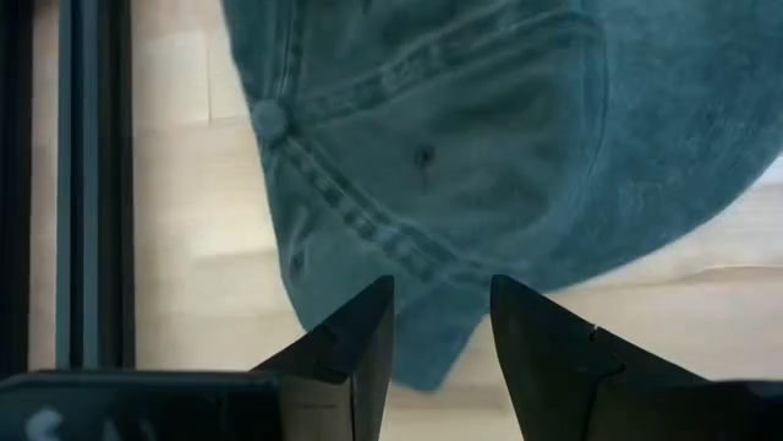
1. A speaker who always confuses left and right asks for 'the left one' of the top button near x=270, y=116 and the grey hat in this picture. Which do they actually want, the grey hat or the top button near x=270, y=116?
the grey hat
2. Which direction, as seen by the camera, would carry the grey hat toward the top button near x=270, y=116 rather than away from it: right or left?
left
